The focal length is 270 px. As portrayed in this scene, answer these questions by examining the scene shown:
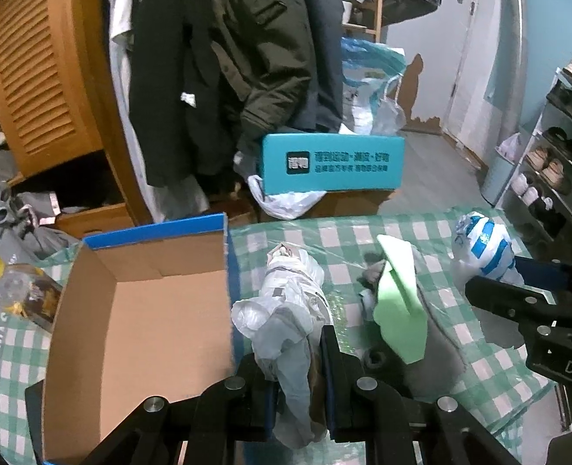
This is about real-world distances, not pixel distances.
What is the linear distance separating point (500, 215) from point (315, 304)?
60.5 cm

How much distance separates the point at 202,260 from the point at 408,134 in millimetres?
1746

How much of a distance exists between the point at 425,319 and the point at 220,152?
1.779 ft

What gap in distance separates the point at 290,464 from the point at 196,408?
246 mm

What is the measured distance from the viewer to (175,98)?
49.6cm

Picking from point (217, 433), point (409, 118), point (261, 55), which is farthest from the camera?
point (409, 118)

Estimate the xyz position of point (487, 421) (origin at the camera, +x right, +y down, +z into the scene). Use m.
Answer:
(0.270, 0.243, 0.209)

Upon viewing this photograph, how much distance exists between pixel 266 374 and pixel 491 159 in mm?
1911

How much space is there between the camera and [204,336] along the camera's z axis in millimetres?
323

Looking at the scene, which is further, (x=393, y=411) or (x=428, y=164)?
(x=428, y=164)

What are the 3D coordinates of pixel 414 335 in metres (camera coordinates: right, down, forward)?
(0.155, 0.121, 0.278)

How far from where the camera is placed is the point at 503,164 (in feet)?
3.207

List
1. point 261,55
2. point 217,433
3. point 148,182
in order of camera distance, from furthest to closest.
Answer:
point 148,182 > point 261,55 > point 217,433

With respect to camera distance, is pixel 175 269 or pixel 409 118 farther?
pixel 409 118

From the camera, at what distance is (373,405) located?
0.061 metres

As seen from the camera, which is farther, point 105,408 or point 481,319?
point 105,408

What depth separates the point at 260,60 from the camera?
52.5 centimetres

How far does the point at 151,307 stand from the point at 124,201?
21.70 inches

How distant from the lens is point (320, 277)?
166 mm

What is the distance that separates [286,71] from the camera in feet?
1.510

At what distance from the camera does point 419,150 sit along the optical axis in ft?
4.831

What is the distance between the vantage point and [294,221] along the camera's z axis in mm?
448

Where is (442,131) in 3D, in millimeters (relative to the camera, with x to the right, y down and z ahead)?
(1160, -804, 1661)
